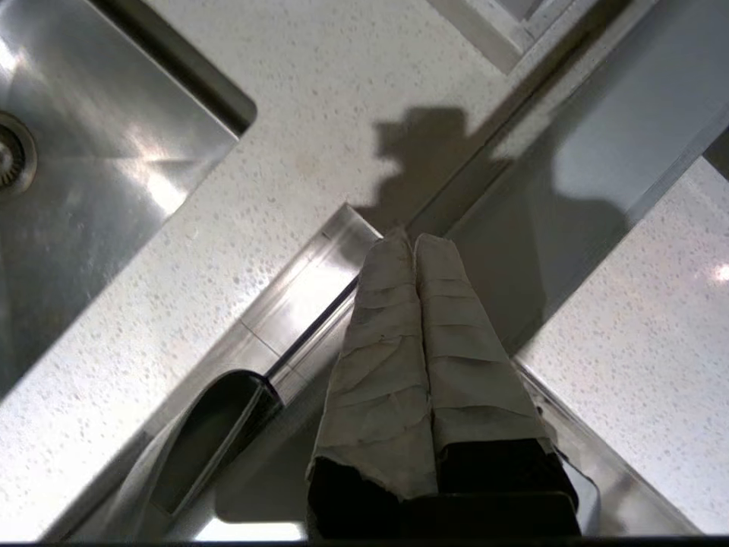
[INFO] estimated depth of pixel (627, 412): 42.9 centimetres.
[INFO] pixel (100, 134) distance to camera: 43.9 centimetres.
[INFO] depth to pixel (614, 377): 42.7 centimetres.
